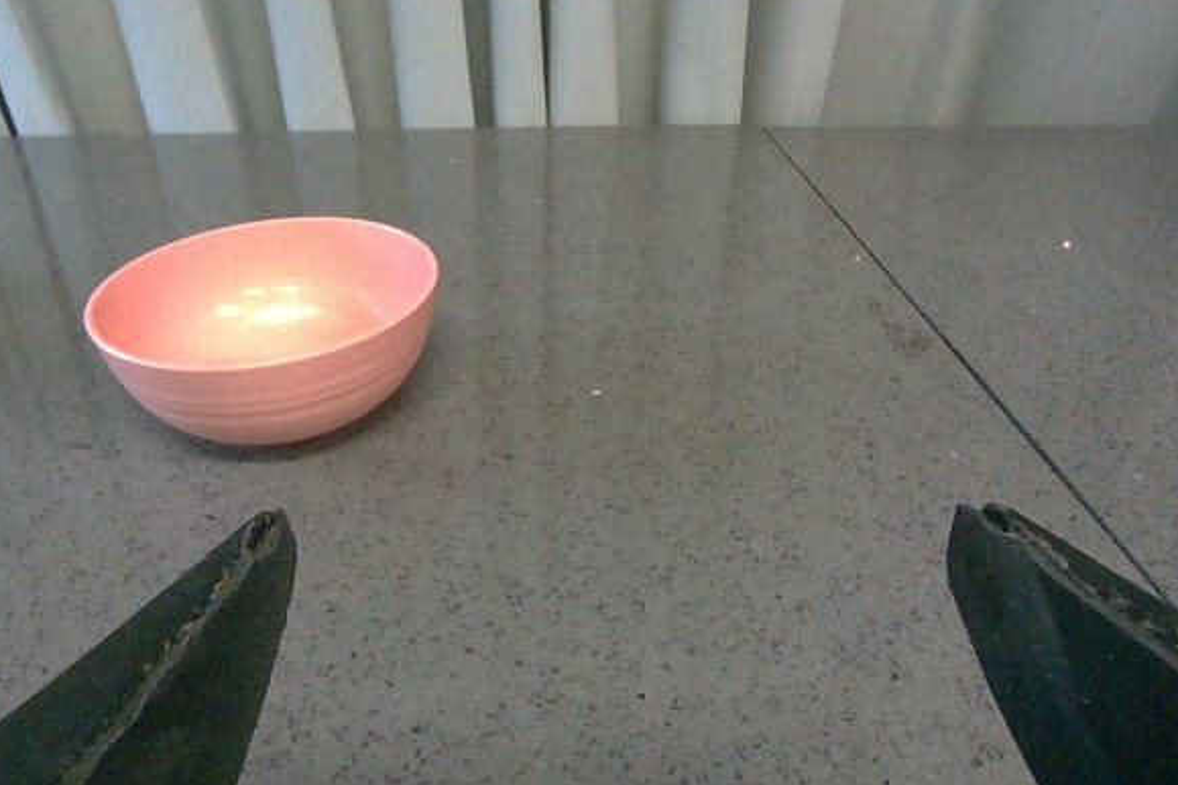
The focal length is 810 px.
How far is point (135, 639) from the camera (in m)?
0.07
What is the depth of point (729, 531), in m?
0.28
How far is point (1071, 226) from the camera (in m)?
0.51
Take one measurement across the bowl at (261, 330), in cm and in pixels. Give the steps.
Real span ≈ 11.5 cm
Edges: (99, 351), (431, 314)
Span in pixels = sqrt((431 - 99)^2 + (351 - 314)^2) = 334 px
